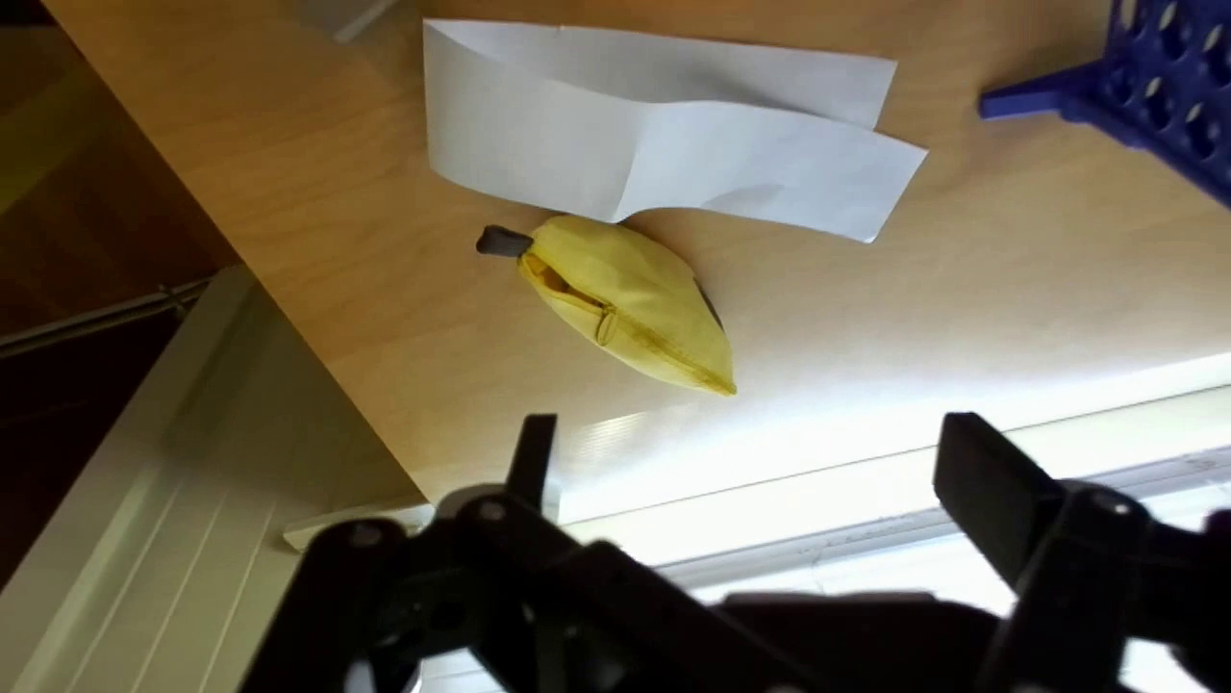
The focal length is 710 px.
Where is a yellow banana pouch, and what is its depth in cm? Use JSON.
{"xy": [636, 298], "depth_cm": 45.3}
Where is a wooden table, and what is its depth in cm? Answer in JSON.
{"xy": [385, 318], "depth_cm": 52.7}
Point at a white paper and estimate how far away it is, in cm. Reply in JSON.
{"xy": [761, 159], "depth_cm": 45.6}
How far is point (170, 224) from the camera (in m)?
1.32
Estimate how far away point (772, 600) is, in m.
0.10
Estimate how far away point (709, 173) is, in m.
0.46
